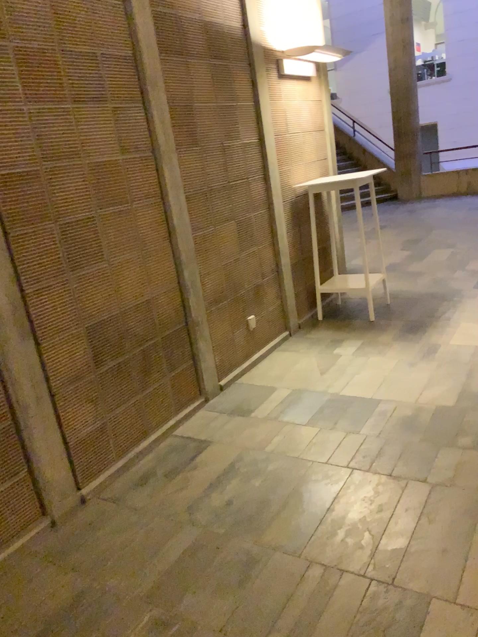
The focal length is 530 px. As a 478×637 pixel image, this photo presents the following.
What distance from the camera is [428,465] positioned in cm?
238

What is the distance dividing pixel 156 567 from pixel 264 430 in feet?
3.49

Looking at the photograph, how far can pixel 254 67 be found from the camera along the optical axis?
12.7ft

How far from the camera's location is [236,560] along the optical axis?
2.04 m

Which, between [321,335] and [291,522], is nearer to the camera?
[291,522]

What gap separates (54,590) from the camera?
6.67 feet

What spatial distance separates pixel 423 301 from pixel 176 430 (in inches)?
105

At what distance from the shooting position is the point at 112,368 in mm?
2762

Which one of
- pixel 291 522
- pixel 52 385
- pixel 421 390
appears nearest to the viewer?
pixel 291 522

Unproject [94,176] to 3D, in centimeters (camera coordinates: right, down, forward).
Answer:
(-71, -67, 262)

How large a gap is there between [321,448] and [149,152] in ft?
6.06

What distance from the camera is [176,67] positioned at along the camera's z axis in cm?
314

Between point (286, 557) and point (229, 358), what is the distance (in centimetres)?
183

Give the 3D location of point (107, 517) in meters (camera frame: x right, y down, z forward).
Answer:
(-0.60, 0.94, 2.42)

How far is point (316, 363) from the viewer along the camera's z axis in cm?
374

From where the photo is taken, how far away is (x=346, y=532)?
208cm

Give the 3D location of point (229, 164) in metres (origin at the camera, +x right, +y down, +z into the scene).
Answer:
(-0.06, -1.02, 3.65)

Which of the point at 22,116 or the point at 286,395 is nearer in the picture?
the point at 22,116

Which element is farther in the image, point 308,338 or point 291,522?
point 308,338

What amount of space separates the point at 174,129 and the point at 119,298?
43.4 inches

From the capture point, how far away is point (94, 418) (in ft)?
8.75

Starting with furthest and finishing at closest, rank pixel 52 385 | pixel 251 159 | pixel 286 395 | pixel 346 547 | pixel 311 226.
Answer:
pixel 311 226 > pixel 251 159 > pixel 286 395 > pixel 52 385 > pixel 346 547

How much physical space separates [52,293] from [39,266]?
14 centimetres
